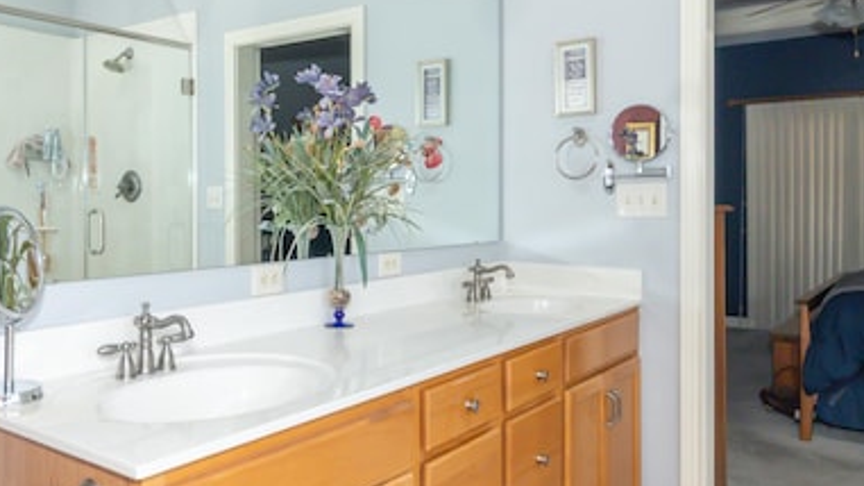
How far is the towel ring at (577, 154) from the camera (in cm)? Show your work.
Opposite edges: (577, 126), (577, 181)
Real size ≈ 19.7 cm
Size in the image = 181 - 126 = 55 px
Focal length ≈ 760 px
Distance from the camera = focal length × real size / size in the image = 760 × 19.7 / 55 = 272.2 cm
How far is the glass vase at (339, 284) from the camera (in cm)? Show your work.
Opposite edges: (341, 228), (338, 328)
Real size ≈ 27.0 cm
Size in the image = √((341 - 338)² + (328 - 228)²) = 100 px
Distance from the camera = focal length × real size / size in the image = 760 × 27.0 / 100 = 205.2 cm
